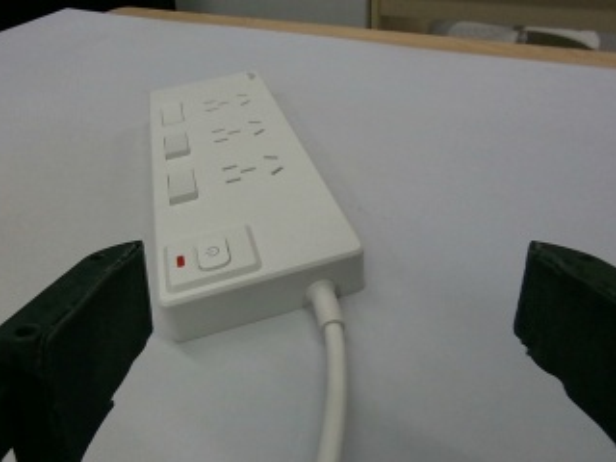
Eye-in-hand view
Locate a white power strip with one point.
(x=237, y=197)
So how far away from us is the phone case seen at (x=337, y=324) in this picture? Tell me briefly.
I can't spot any phone case.
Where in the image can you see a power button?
(x=212, y=255)
